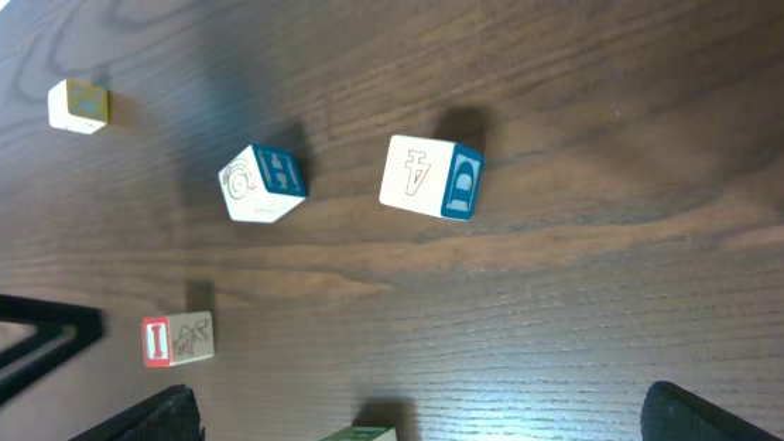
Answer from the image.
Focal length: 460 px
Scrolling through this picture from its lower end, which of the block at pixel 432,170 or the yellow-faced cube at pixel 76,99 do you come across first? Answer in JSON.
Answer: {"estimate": "the block"}
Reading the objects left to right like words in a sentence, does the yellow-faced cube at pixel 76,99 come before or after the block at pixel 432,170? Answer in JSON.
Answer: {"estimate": "before"}
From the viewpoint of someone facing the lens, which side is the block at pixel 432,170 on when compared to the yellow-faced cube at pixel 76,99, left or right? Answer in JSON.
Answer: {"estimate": "left"}
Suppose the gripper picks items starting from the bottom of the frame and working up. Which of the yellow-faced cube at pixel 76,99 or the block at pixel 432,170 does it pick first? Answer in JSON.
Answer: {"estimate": "the block"}
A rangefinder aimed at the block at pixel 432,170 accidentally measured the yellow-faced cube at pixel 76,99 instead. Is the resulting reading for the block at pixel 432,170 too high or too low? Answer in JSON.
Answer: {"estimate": "too high"}
